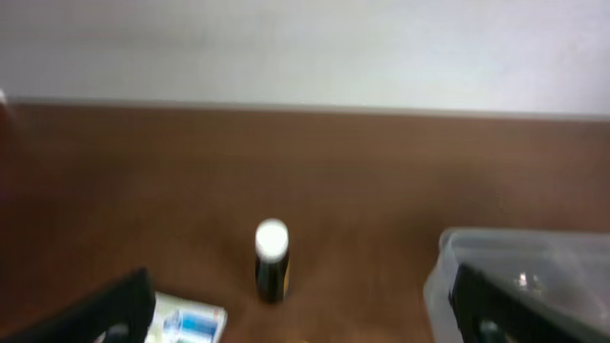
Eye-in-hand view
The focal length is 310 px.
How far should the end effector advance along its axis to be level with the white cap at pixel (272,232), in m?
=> 0.160
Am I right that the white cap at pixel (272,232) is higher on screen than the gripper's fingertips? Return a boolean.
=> true
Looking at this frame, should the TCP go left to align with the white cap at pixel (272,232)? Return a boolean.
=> true
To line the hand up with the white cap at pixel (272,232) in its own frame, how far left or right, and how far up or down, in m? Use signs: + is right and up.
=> (-0.031, -0.102)
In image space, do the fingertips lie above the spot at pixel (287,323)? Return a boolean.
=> true
